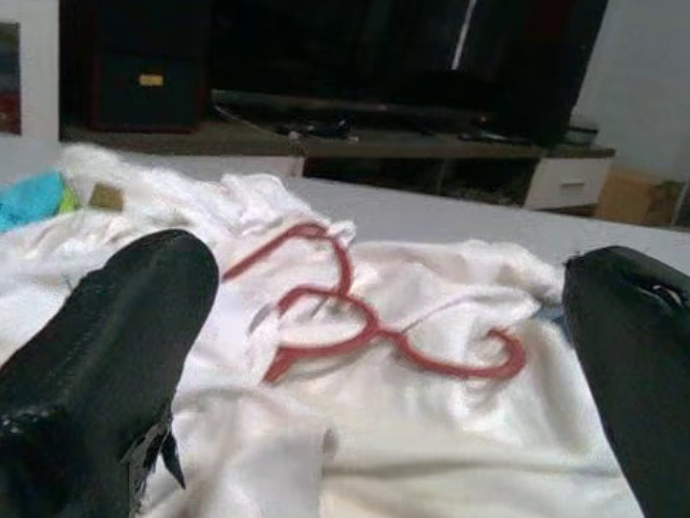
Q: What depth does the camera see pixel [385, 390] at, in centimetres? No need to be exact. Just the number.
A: 29
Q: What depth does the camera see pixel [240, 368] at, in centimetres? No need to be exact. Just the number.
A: 24
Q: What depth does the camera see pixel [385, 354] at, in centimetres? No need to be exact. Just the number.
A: 32
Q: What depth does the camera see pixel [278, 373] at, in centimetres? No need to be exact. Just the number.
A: 29
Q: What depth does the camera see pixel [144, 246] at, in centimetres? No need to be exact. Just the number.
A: 9
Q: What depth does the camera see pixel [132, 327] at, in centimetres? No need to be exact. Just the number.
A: 7
